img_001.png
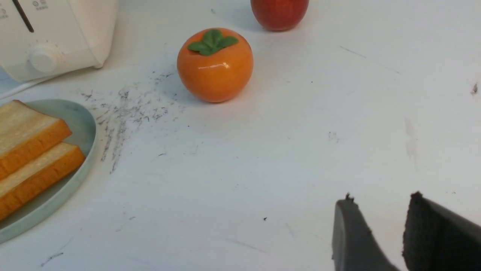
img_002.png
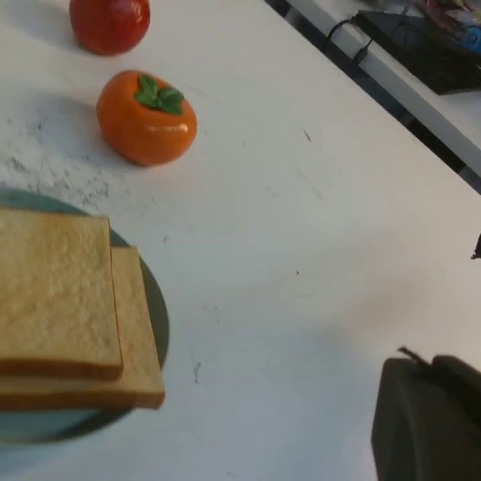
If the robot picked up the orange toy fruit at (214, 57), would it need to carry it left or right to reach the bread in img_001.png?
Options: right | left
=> left
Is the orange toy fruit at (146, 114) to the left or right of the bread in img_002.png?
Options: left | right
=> right
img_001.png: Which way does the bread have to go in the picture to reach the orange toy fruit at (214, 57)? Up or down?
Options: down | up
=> up
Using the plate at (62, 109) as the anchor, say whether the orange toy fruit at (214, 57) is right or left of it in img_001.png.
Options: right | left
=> right
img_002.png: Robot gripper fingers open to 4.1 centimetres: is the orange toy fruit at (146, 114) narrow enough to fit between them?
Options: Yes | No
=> No
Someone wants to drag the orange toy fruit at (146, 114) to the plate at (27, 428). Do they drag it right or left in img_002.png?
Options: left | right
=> left
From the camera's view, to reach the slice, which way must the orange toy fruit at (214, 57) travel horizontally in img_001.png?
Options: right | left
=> left
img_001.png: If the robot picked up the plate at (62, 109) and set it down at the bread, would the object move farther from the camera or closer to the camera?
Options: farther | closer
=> closer
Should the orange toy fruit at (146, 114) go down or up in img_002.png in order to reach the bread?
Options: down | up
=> down
